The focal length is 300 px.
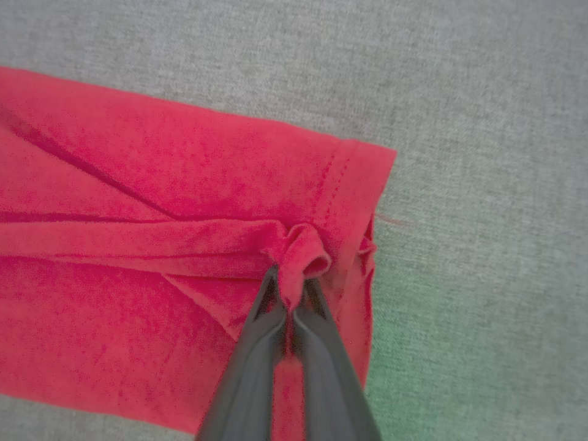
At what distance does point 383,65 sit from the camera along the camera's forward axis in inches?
4.85

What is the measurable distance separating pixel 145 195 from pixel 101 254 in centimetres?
2.5

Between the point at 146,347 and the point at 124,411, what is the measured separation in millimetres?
25

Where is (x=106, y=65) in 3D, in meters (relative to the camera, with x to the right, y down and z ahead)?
(-0.079, -0.066, 0.122)

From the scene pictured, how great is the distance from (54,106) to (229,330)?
4.14 inches

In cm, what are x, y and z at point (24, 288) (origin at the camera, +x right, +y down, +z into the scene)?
(-10.2, 2.6, 10.7)

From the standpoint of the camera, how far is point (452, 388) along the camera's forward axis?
0.110 metres

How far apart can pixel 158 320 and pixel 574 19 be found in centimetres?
21.6

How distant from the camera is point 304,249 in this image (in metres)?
0.089

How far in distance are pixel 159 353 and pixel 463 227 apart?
121mm

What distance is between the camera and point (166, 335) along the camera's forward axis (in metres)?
0.106

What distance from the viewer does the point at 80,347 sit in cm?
10.5

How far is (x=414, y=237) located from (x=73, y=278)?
12.8 centimetres

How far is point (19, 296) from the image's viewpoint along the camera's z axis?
0.107 m

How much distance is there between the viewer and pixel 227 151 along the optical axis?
0.352ft

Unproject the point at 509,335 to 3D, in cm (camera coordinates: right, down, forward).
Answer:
(7.9, 4.2, 11.2)

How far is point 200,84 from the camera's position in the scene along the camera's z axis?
0.121 metres

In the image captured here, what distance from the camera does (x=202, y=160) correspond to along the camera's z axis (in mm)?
108
